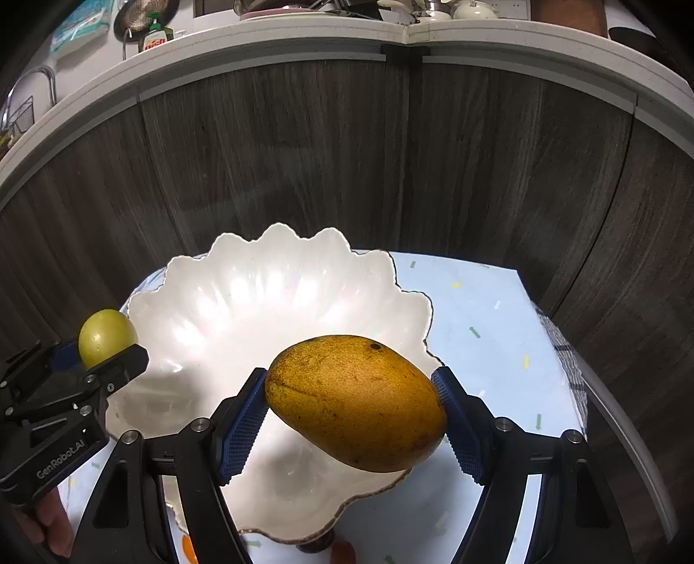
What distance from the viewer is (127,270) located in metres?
0.341

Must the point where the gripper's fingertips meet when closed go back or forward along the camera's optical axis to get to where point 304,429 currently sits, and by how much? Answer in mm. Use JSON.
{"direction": "back", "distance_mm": 45}

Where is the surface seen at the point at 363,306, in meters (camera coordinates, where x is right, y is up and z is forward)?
(0.011, -0.007, 0.242)

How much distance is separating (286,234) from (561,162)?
327 millimetres

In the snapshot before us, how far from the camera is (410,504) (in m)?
0.146

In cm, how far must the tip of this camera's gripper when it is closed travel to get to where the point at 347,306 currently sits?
12.7

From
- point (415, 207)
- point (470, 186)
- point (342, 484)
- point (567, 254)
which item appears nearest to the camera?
point (342, 484)

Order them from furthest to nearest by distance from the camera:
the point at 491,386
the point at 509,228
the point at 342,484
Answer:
1. the point at 509,228
2. the point at 491,386
3. the point at 342,484

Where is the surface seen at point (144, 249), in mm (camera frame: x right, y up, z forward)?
(-344, 81, 340)

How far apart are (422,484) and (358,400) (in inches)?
5.43

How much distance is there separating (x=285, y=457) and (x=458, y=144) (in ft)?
1.461

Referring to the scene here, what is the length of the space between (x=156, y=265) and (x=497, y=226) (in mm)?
553

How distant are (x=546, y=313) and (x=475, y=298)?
0.138 meters

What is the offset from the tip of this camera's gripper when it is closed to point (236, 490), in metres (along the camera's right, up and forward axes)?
(-0.084, -0.102, 0.014)

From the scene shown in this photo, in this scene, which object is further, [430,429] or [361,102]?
[361,102]

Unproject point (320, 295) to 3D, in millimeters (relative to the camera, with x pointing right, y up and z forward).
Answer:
(-30, 3, 265)

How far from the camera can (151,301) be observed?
0.698ft

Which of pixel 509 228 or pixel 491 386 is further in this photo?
pixel 509 228

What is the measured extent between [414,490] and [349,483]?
0.059 meters

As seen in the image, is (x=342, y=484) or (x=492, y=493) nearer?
(x=492, y=493)

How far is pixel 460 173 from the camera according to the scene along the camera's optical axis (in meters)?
0.361

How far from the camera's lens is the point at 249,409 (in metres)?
0.084

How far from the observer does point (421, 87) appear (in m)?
0.337

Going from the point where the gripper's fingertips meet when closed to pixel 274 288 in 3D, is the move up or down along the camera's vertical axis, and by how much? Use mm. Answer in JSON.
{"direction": "up", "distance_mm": 47}

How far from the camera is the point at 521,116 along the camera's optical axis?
0.220 meters

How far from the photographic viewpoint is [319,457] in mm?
165

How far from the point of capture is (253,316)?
0.265 metres
